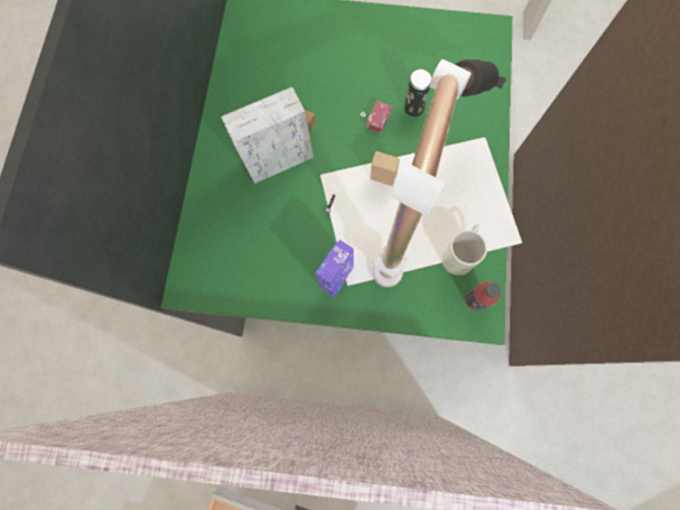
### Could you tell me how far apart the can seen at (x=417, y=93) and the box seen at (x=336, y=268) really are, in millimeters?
485

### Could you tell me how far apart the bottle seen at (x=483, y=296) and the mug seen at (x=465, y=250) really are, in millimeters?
172

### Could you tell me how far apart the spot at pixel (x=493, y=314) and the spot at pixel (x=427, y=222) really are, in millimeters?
266

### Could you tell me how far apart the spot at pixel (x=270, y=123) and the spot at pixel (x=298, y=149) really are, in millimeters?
157

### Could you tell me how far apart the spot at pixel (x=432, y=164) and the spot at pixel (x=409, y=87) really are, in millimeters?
519

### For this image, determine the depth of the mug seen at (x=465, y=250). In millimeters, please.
1136

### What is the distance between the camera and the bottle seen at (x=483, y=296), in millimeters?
994

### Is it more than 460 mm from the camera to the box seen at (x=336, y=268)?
yes

